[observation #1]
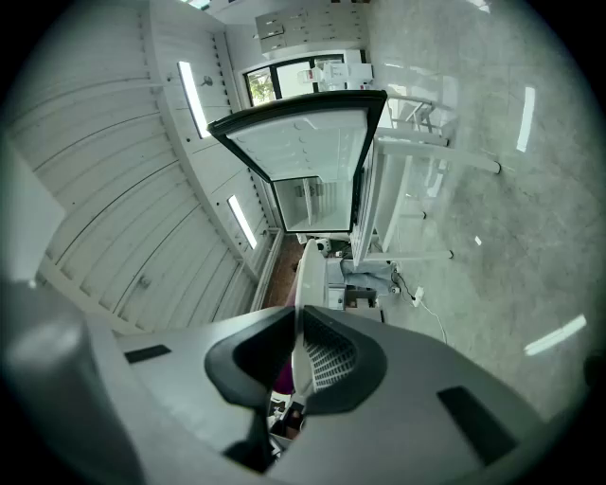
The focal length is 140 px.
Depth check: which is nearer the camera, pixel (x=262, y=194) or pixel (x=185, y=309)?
pixel (x=185, y=309)
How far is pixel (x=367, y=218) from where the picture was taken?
2 feet
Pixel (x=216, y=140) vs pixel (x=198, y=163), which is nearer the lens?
pixel (x=198, y=163)
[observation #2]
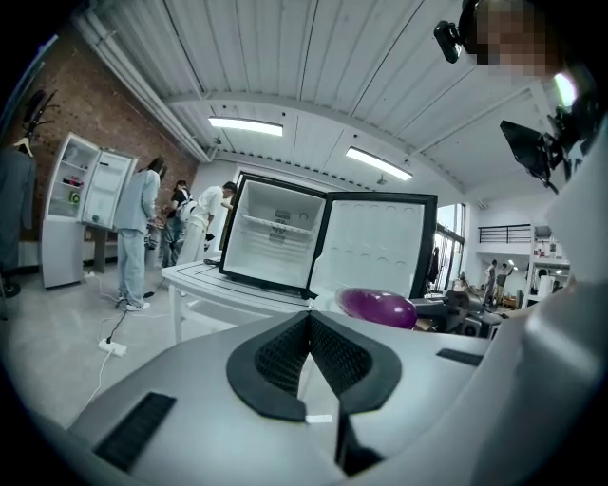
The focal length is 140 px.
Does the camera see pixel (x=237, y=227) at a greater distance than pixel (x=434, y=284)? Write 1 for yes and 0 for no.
0
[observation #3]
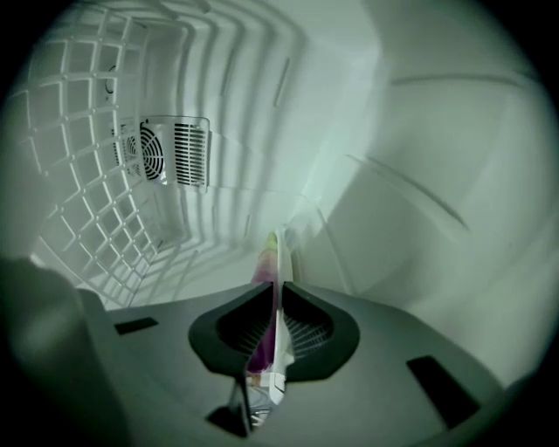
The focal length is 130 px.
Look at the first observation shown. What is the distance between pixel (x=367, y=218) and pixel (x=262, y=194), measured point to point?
12 feet
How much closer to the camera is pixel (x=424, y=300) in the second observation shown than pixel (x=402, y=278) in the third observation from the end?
5 feet
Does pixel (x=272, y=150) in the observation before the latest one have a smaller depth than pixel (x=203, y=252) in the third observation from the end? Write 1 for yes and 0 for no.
0
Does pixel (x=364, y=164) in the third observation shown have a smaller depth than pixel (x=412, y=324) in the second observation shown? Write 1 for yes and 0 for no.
1
